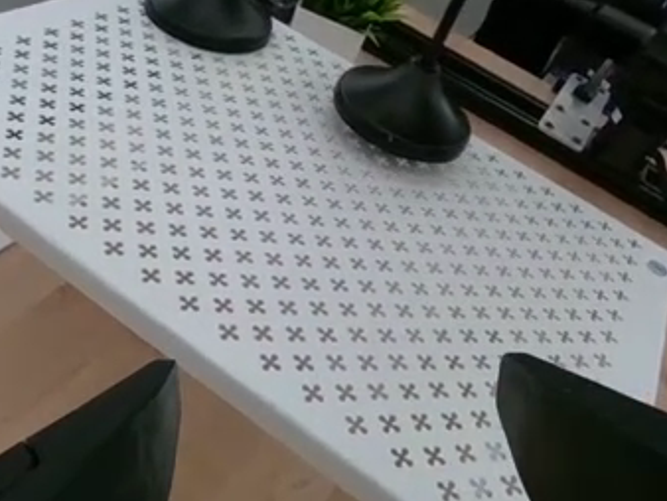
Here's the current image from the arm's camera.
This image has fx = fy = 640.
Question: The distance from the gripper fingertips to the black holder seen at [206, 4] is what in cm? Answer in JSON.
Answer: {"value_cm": 26.3}

